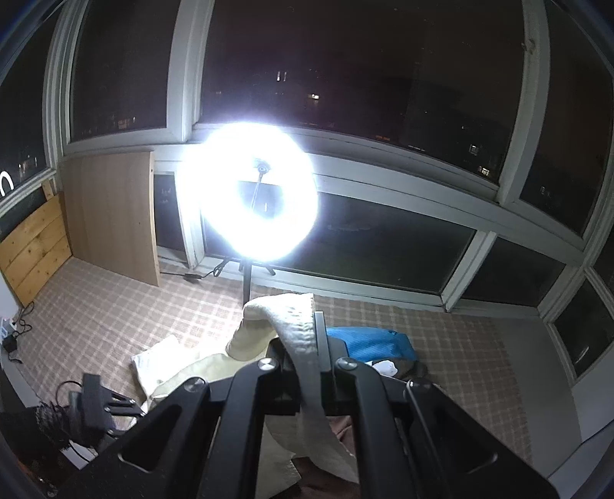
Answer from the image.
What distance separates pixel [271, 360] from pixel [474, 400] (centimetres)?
65.5 cm

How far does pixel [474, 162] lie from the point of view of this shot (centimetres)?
47.1 cm

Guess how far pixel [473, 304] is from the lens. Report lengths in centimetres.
71.2 cm

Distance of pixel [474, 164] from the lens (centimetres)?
47.4 cm

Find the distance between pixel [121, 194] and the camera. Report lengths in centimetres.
48.0 cm

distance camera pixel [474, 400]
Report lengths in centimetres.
41.2 cm

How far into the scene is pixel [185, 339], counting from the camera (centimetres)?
46.5 cm

